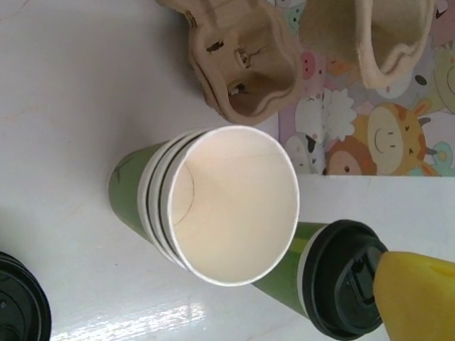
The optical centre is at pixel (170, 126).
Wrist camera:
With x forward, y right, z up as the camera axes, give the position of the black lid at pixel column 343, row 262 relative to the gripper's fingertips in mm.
(184, 121, -61)

